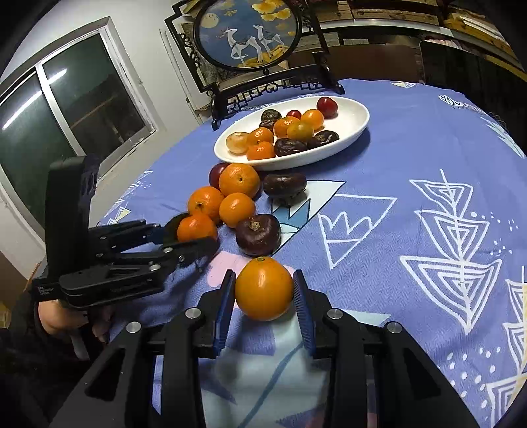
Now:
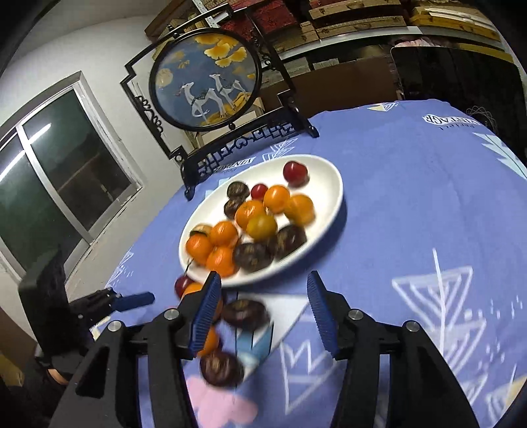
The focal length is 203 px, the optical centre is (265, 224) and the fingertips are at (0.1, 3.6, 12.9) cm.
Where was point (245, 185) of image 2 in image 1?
[279, 113]
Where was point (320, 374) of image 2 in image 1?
[359, 235]
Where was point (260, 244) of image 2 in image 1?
[299, 141]
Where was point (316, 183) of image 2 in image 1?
[343, 118]
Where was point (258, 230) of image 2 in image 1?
[298, 132]
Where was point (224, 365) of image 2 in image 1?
[265, 224]
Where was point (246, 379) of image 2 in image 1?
[283, 244]
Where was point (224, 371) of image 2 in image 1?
[265, 229]
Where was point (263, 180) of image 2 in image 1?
[298, 109]
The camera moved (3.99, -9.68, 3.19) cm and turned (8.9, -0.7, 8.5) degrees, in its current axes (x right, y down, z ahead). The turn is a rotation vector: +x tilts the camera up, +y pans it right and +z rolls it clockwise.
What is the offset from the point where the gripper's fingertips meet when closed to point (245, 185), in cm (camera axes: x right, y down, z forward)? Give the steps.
Same point in image 1: (279, 113)
Lens distortion: too large to triangulate
Depth ≈ 36.6 cm
Right of the camera = (x − centre x) × depth ÷ focal length = (245 − 265) × 36.6 ÷ 203 = -3.6 cm
Down from the camera = (y − centre y) × depth ÷ focal length = (185 − 224) × 36.6 ÷ 203 = -7.0 cm
From the fingertips = (right, down, depth) − fingertips = (-3.6, -7.0, 36.6) − (0.1, 3.6, 12.9) = (-3.7, -10.6, 23.7) cm
Is that point where the fingertips would close? no
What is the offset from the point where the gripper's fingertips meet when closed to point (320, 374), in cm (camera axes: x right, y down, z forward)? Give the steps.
Same point in image 1: (359, 235)
Lens distortion: too large to triangulate
Depth ≈ 12.5 cm
Right of the camera ≈ 4.4 cm
Down from the camera ≈ 11.9 cm
From the fingertips = (right, down, depth) − fingertips = (4.4, 11.9, 12.5) − (0.1, 3.6, 12.9) = (4.3, 8.3, -0.4) cm
Is that point where the fingertips would close? no
